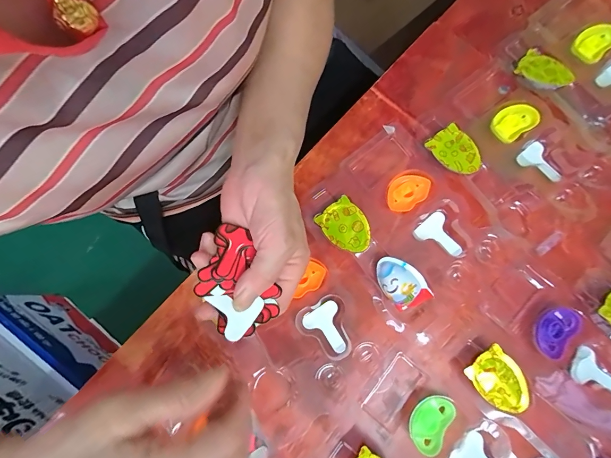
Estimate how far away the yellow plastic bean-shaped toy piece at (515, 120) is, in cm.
32.6
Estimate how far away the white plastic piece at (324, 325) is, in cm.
29.9
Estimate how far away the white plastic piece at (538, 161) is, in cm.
32.2
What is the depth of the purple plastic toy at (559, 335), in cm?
28.9
